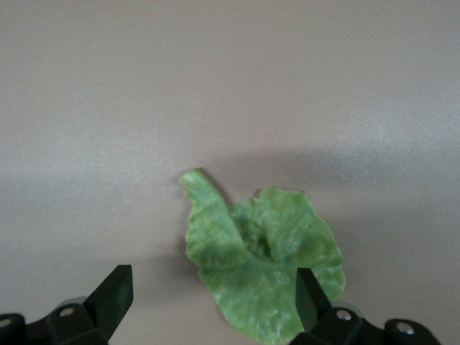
In the gripper's forward direction, the gap from the tips to the lettuce measures 5 centimetres.
The sideways and vertical offset from the gripper's axis to the lettuce is 2 centimetres right and 0 centimetres up.
